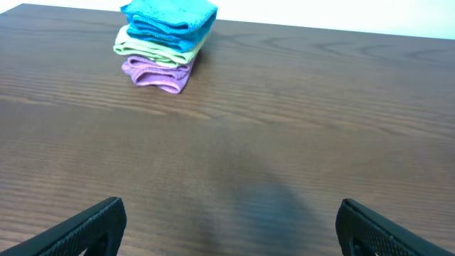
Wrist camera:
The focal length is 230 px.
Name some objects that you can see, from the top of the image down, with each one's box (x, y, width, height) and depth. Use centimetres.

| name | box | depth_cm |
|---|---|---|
| blue cloth | [121, 0, 97, 53] | 31.4 |
| light green cloth | [113, 25, 96, 43] | 33.0 |
| purple cloth | [122, 55, 74, 39] | 33.9 |

